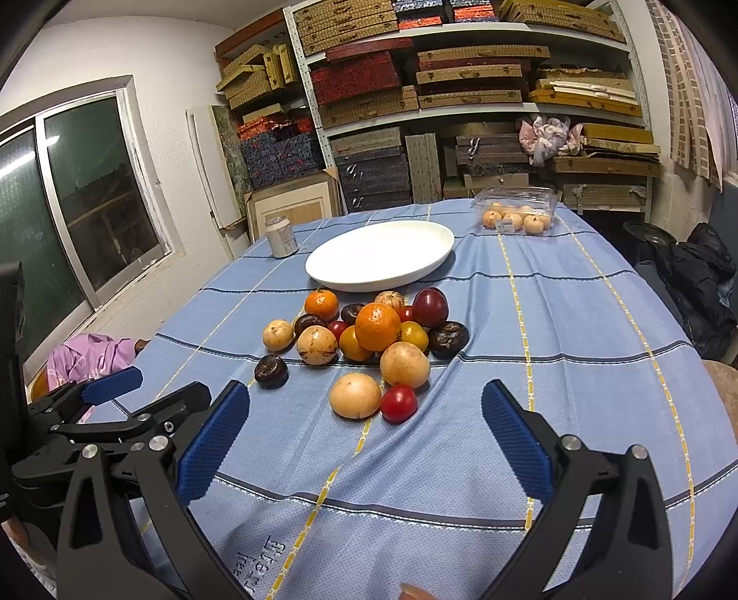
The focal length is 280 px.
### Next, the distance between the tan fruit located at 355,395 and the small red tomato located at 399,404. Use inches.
1.6 inches

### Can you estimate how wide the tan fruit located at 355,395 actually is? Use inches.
1.9 inches

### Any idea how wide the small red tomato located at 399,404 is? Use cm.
3.4 centimeters

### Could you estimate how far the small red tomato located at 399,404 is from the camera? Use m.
0.226 meters

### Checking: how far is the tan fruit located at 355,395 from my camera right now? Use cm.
23.9 centimeters

